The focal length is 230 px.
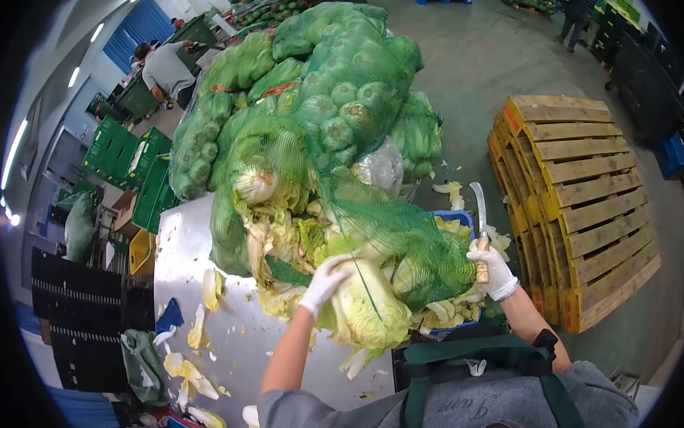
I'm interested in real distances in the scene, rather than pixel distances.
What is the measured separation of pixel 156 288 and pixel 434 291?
1236mm

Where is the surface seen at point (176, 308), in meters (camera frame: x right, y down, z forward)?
(-0.737, 0.412, 0.772)

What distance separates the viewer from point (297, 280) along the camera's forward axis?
565mm

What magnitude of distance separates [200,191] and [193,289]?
0.519 m

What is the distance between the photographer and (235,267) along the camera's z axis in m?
0.651

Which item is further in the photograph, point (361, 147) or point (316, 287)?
point (361, 147)

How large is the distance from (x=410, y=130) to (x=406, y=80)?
0.688 ft

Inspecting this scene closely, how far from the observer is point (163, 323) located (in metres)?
0.765

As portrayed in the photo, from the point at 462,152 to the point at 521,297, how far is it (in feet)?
4.834

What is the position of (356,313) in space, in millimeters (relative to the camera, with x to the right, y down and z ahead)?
(28, 200, 440)

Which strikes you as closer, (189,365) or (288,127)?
(288,127)

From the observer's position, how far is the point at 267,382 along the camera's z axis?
0.316 m

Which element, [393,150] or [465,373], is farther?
[393,150]

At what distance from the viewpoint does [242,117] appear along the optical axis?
3.470 feet

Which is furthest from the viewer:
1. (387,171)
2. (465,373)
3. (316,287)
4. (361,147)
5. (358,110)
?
(387,171)

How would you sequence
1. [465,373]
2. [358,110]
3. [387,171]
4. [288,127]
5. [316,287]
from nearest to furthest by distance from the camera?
[465,373]
[316,287]
[288,127]
[358,110]
[387,171]

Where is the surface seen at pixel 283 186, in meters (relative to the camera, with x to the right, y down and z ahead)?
(-0.149, -0.071, 0.582)

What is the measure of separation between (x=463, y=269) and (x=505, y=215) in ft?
4.049

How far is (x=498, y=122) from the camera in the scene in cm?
108.3

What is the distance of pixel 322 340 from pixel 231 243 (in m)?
0.371

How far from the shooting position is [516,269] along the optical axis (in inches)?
45.97

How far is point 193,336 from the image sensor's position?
67.7 cm

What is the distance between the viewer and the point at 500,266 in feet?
1.040
